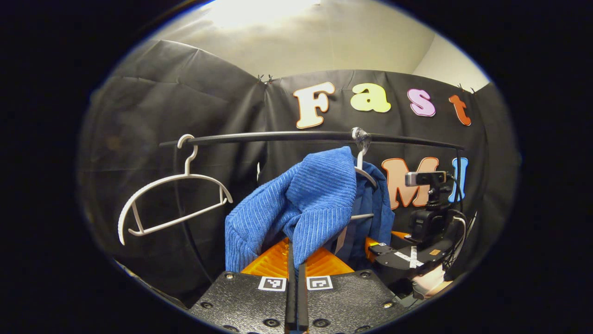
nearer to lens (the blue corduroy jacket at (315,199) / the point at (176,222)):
The blue corduroy jacket at (315,199).
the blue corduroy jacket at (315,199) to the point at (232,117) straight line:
74 cm.
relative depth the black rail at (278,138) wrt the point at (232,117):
-44 cm.
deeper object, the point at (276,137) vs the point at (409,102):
The point at (409,102).
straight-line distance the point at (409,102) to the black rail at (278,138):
81 cm.
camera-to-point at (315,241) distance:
10 cm.
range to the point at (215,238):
54 cm.
